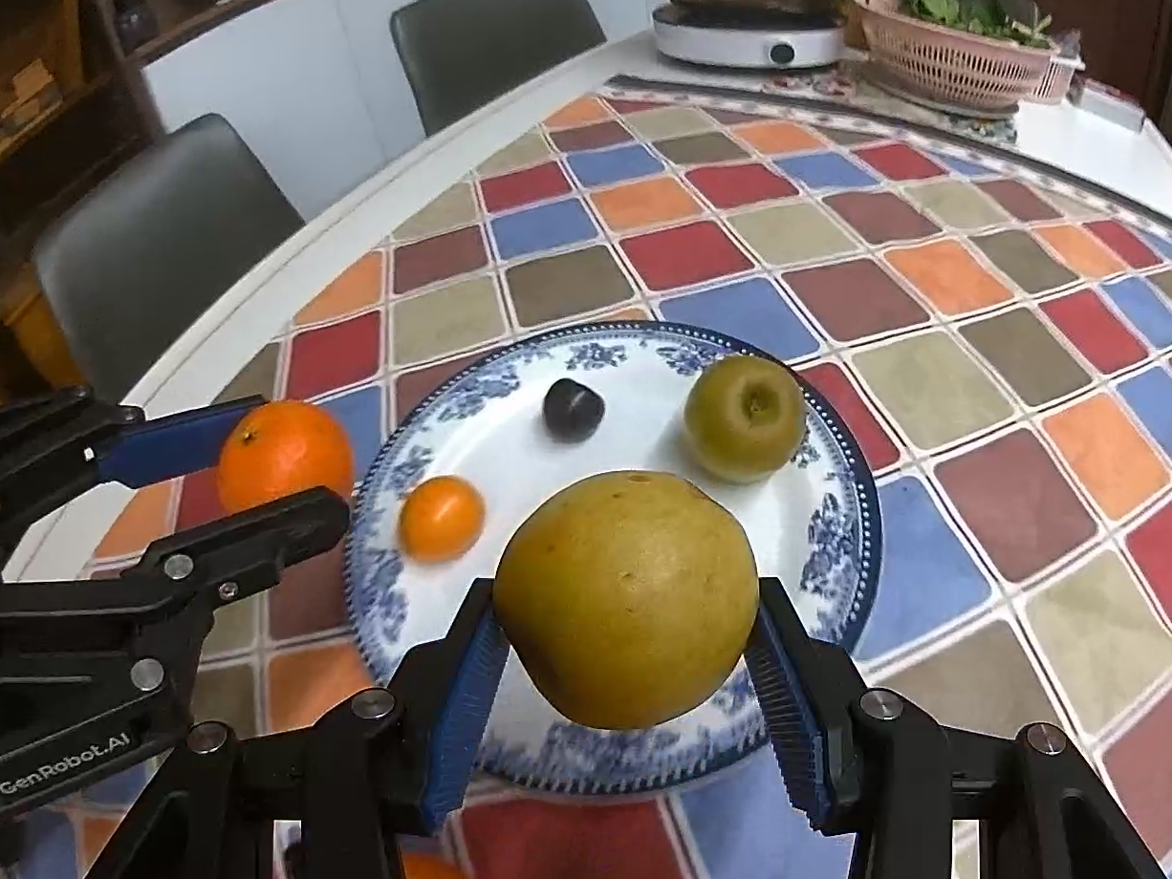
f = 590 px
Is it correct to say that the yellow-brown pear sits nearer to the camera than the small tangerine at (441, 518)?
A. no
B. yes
B
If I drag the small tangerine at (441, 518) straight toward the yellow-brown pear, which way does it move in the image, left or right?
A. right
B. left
A
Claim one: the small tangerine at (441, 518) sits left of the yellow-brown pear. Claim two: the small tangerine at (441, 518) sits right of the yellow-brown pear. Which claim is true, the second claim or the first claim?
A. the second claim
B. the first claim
B
